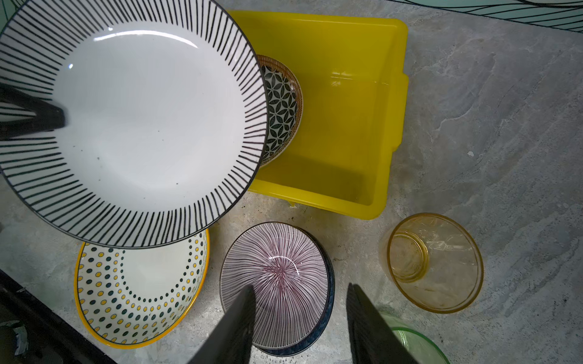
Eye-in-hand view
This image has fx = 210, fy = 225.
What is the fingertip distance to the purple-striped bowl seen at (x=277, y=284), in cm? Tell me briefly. 17.3 centimeters from the fingertips.
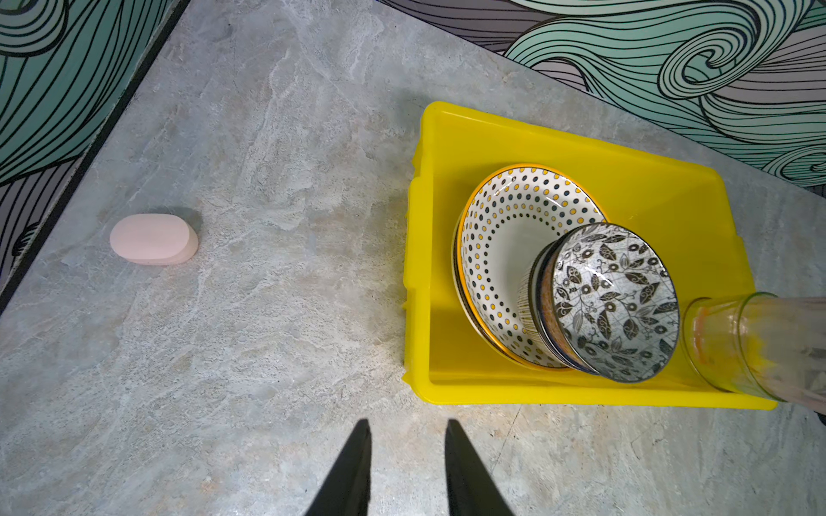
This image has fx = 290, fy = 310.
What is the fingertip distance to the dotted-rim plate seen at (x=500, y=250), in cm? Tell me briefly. 25.5 centimeters from the fingertips.
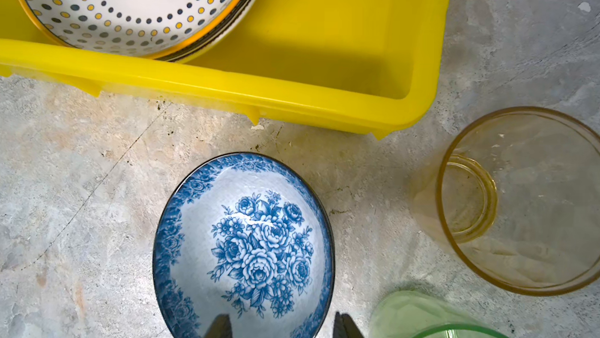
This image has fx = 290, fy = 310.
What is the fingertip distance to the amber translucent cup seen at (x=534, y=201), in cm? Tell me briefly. 22.3 centimeters from the fingertips.
